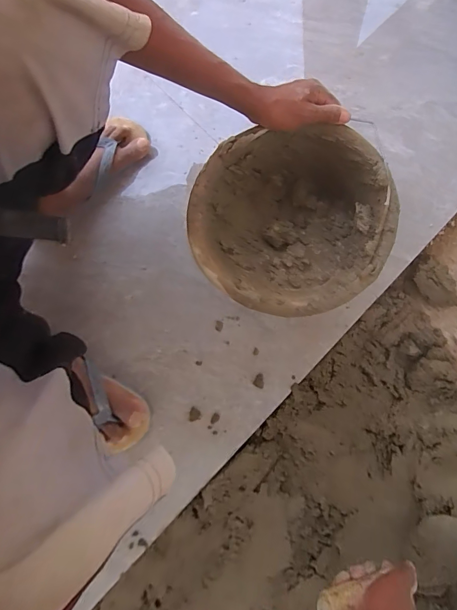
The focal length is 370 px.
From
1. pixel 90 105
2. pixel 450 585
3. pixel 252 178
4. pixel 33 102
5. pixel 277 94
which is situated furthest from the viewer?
pixel 450 585

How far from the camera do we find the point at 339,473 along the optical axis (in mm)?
612

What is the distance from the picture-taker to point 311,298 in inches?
17.47

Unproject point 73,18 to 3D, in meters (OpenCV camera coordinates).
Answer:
(-0.109, -0.201, 0.242)

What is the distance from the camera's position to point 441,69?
0.537m

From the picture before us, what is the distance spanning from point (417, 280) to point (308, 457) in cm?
32.5

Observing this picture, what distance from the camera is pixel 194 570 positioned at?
2.169 feet

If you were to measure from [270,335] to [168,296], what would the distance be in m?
0.182

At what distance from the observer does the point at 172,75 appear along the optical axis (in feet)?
1.323

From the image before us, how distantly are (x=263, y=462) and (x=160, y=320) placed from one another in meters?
0.267

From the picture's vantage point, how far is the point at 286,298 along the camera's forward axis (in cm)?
45.4

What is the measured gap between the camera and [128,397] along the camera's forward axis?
0.648 m

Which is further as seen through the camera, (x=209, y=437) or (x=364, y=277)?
(x=209, y=437)

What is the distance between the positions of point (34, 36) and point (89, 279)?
1.531 ft

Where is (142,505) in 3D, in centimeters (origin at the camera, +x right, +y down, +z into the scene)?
(-4.8, 11.8, 28.7)

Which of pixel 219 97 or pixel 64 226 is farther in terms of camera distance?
pixel 219 97

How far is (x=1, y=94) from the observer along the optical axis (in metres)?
0.258

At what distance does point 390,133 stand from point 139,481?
594mm

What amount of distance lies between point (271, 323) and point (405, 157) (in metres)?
0.364

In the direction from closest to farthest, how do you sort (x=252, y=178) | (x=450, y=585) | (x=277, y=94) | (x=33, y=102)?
(x=33, y=102) → (x=277, y=94) → (x=252, y=178) → (x=450, y=585)

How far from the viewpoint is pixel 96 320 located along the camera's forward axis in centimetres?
67.2

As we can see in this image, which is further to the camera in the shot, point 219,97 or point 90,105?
point 219,97

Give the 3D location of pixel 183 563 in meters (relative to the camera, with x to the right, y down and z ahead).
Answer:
(-0.050, 0.351, 0.664)
